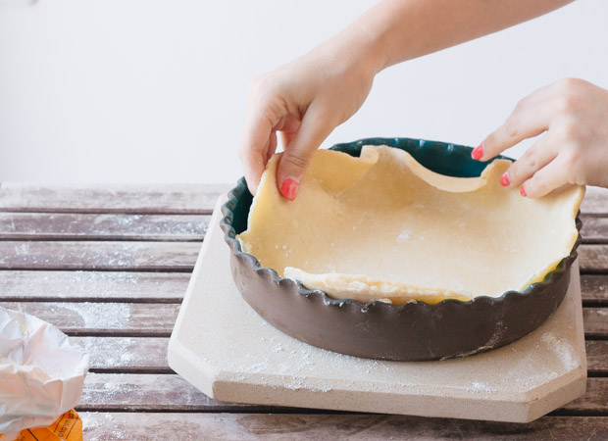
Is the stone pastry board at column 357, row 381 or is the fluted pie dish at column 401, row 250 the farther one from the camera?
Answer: The fluted pie dish
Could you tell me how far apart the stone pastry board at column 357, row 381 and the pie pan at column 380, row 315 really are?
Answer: 5.3 centimeters
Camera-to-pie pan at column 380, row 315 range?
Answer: 85.2 centimeters
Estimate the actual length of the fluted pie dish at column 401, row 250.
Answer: 28.3 centimeters
